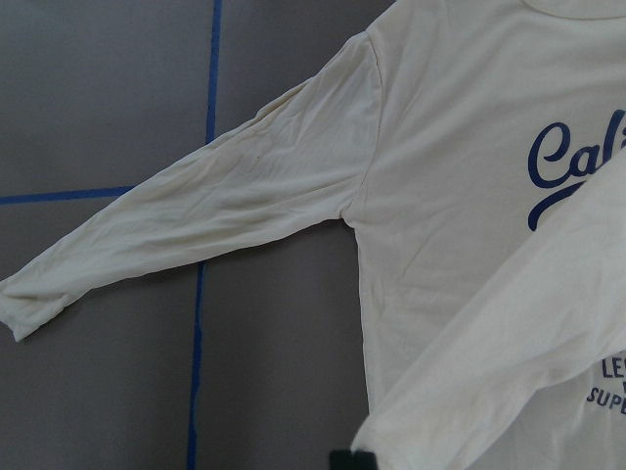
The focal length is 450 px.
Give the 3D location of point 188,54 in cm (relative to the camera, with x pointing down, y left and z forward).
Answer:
(-19.0, 13.4, 48.0)

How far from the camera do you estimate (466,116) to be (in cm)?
35.5

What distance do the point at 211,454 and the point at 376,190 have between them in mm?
280

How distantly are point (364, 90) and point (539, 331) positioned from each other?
244mm

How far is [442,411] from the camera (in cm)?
20.6

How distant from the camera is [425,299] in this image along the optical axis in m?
0.350

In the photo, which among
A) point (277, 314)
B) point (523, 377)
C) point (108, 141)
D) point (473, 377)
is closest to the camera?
point (473, 377)

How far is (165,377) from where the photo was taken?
0.442 metres

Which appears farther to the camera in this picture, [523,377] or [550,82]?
[550,82]

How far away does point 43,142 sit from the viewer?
559mm

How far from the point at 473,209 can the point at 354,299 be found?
0.118 metres

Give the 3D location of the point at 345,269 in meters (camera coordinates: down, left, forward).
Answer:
(0.030, -0.026, 0.380)

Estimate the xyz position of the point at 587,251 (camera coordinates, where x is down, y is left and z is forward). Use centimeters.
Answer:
(1.0, -14.9, 24.7)

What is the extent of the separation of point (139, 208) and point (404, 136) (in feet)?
0.929

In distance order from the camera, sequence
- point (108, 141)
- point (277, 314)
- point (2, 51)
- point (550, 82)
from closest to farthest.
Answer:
point (550, 82)
point (277, 314)
point (108, 141)
point (2, 51)

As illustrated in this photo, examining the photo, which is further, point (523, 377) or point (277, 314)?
point (277, 314)

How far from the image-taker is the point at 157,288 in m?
0.458

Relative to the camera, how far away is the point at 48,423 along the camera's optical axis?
0.499 metres

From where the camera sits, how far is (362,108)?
39.1cm

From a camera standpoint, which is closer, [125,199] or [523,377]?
[523,377]

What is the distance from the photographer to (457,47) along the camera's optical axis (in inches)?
14.34

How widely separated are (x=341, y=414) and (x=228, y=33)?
0.379m

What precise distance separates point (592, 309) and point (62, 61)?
2.032 feet
